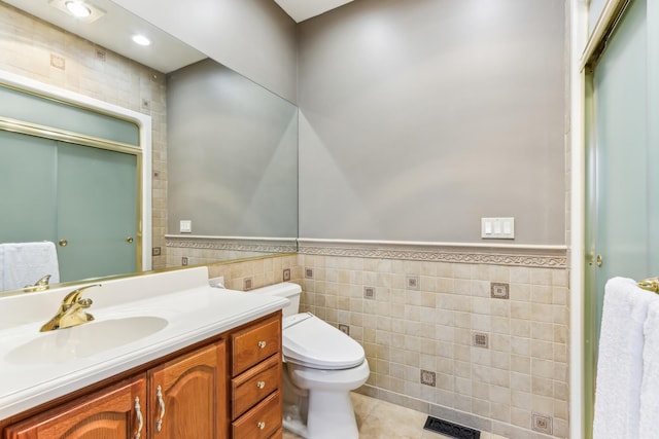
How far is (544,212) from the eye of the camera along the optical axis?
5.11 feet

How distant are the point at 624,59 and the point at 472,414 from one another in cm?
174

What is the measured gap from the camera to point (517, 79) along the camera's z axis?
1.62 meters

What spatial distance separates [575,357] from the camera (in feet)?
4.43

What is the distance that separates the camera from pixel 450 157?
1.77m

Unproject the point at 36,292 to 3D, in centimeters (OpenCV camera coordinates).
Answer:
(-97, 24, 104)

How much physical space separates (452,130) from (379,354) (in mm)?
1419

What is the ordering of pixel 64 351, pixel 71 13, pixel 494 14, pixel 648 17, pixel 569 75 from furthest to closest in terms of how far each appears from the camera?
pixel 494 14, pixel 569 75, pixel 71 13, pixel 64 351, pixel 648 17

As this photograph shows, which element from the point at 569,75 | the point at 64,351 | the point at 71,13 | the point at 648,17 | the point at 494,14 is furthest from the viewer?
the point at 494,14

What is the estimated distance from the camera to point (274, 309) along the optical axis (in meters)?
1.25

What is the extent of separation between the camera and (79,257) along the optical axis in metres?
1.19

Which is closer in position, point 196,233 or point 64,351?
point 64,351

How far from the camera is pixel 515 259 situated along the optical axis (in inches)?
63.7

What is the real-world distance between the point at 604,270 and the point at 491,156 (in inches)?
30.1

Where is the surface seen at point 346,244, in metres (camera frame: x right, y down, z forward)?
(0.11, 0.16, 2.09)

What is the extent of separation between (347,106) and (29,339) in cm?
189

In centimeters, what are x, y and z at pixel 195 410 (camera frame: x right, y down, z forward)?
(-41, 58, 95)

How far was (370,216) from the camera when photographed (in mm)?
2008

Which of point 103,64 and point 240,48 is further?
point 240,48

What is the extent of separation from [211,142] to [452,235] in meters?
1.44

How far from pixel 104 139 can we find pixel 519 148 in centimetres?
191

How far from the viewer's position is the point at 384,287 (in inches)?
77.4

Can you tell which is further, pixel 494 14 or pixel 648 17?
pixel 494 14
